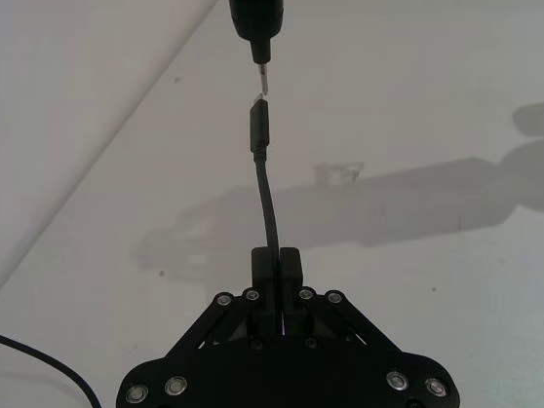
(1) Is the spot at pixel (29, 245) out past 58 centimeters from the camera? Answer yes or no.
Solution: no
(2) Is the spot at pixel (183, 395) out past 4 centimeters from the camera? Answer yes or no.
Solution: yes
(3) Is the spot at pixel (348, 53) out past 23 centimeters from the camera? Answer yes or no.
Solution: yes
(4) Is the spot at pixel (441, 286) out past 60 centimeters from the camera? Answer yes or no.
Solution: no
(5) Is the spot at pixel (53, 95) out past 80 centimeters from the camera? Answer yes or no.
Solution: no
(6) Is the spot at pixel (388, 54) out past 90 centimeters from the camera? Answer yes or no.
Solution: no
